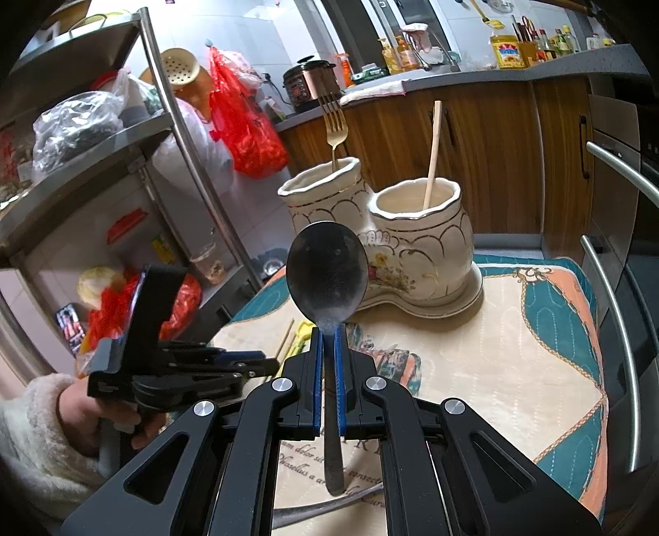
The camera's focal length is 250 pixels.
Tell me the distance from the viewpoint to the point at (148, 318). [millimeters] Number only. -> 138
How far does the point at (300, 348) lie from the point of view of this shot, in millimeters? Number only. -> 265
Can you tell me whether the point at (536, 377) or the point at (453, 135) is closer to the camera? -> point at (536, 377)
